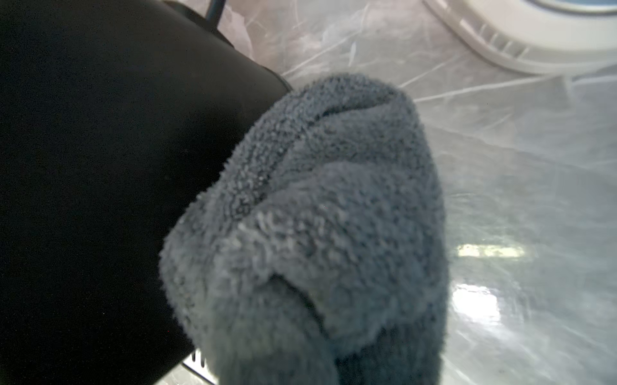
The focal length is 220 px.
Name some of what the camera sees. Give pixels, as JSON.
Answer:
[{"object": "fluffy grey-blue microfibre cloth", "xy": [317, 234]}]

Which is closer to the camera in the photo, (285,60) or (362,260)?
(362,260)

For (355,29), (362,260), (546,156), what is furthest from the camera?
(355,29)

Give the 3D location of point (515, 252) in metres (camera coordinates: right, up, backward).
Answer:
(0.094, -0.026, -0.095)

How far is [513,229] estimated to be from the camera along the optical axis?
95 mm

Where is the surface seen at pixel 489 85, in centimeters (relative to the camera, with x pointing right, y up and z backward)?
(8.1, 4.2, -9.4)

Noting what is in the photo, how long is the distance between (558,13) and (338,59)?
8.7cm

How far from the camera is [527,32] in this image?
86 mm

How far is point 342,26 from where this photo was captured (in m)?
0.12

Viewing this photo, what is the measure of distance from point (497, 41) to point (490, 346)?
12.8 cm

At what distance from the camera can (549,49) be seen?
0.278ft

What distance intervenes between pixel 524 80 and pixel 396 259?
9.2 cm

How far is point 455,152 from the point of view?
101 mm

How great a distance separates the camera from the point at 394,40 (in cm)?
10.7

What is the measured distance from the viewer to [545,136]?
0.289 ft

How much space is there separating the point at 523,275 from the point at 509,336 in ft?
0.09

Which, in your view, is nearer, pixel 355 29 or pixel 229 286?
pixel 229 286

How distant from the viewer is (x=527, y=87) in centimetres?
8.9
